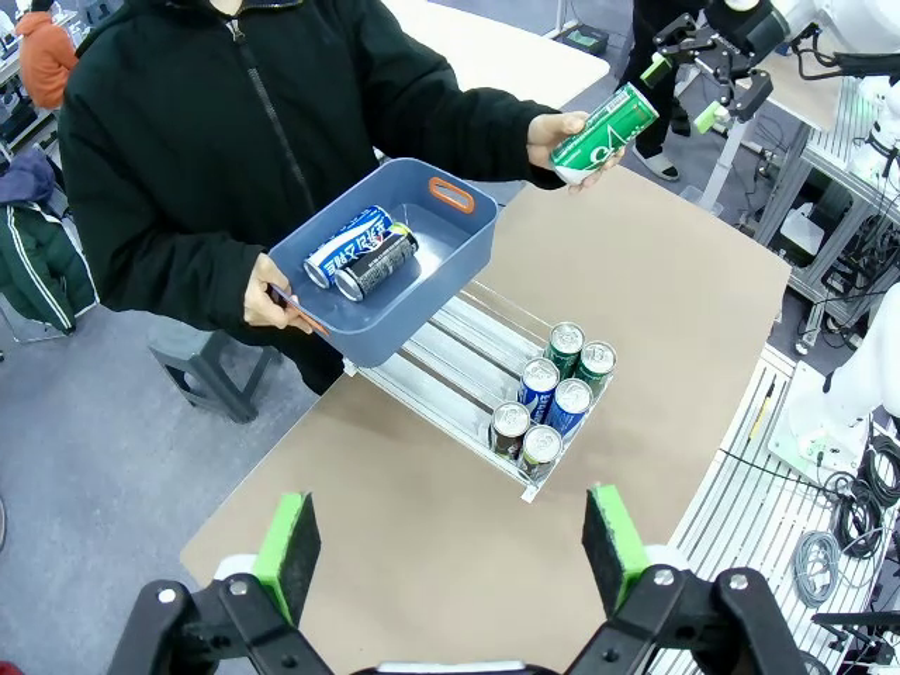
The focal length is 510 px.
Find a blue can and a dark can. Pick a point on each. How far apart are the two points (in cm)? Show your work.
Blue can: pixel (357, 235), depth ≈ 66.0 cm
Dark can: pixel (395, 246), depth ≈ 65.0 cm
Difference in the image plane ≈ 5.6 cm
Depth difference = 66.0 − 65.0 = 1.0 cm
Distance = √(difference in the image plane² + depth difference²) = √(5.6² + 1.0²) = 5.7 cm
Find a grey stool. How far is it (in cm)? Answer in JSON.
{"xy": [186, 350], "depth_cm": 143.4}
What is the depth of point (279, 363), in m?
1.87
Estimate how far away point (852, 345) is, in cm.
177.5
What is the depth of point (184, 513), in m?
1.58
